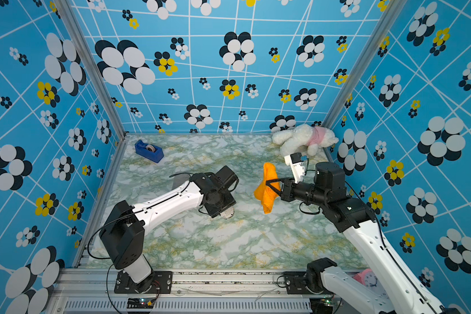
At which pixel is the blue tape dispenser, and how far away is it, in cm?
(155, 154), 107.2 cm
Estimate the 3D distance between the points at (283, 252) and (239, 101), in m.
0.742
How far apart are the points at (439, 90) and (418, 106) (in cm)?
7.0
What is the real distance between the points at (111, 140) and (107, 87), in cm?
29.1
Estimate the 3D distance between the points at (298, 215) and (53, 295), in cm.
98.7
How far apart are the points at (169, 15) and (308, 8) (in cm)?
52.6
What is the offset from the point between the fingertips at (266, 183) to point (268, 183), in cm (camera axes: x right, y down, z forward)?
0.2, 0.1, -1.2
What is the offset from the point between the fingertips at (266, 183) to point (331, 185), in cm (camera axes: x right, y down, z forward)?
11.5, -1.9, -17.8
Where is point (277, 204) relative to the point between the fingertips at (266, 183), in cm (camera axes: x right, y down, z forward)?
11.6, 13.4, 23.8
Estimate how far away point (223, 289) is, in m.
0.744
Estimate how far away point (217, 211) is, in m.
0.719
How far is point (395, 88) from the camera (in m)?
0.781
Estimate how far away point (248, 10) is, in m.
0.791
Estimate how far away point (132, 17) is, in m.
0.802
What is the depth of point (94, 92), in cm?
98.8
